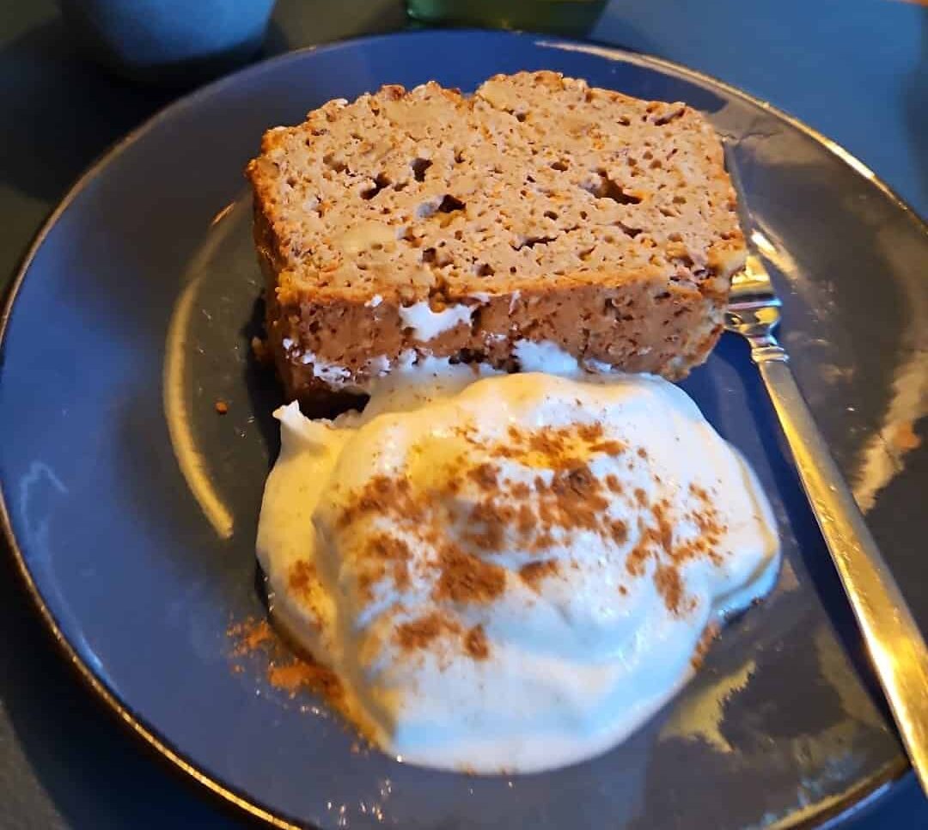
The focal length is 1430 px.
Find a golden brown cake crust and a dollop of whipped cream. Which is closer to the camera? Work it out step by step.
Golden brown cake crust: pixel (491, 232), depth: about 30.0 cm
Dollop of whipped cream: pixel (509, 561), depth: about 26.6 cm
Depths: 26.6 < 30.0
Answer: dollop of whipped cream
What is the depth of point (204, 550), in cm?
28.1
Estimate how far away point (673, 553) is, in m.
0.280
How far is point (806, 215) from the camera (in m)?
0.350
